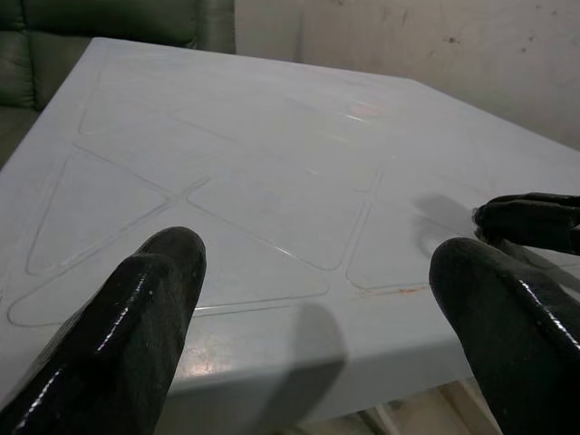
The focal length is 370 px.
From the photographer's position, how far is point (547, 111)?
84.5 centimetres

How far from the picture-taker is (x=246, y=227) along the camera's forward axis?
0.738 ft

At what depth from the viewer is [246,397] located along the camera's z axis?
14.3cm

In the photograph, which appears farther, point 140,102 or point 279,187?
point 140,102

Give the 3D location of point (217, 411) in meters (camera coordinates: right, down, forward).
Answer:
(-0.030, 0.074, 0.140)

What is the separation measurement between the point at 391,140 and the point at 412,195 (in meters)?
0.163

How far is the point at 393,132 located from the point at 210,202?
0.326m

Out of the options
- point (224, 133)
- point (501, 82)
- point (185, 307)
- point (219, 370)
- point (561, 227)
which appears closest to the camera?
point (185, 307)

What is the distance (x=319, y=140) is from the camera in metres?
0.407

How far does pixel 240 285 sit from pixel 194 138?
209mm

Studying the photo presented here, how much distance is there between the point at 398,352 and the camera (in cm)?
16.6

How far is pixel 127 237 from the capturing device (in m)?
0.196

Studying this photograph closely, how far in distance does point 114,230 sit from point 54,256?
0.033m

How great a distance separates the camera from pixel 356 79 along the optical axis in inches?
32.48

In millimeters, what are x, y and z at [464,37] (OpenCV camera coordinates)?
(440, -467, 963)

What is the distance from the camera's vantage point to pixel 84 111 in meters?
0.352

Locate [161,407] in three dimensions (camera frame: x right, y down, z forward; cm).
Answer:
(-2.8, 4.0, 7.6)

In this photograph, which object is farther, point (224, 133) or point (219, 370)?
point (224, 133)

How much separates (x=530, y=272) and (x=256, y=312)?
116 millimetres

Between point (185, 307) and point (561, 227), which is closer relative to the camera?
point (185, 307)

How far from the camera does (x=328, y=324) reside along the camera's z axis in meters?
0.167

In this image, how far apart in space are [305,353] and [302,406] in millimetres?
26

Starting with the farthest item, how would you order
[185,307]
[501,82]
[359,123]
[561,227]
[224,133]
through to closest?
[501,82] > [359,123] > [224,133] > [561,227] > [185,307]
